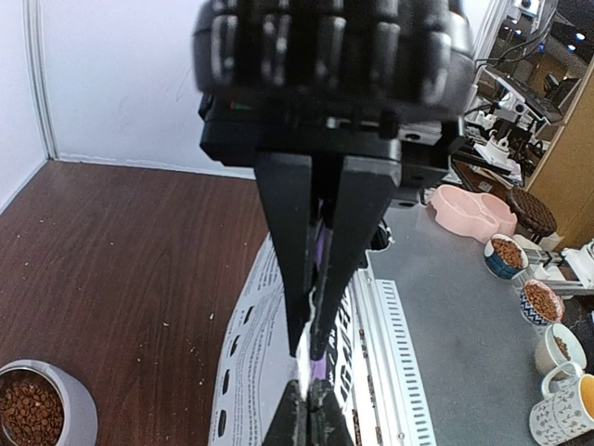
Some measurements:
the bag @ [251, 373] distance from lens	159 millimeters
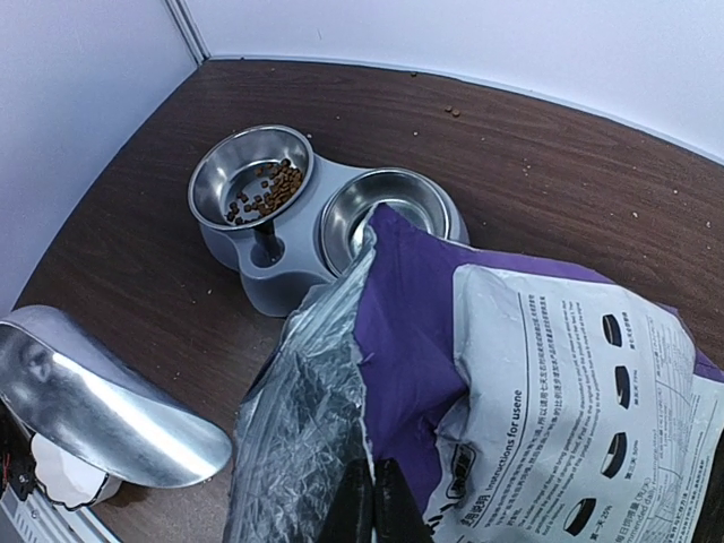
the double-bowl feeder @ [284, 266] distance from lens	326 millimeters
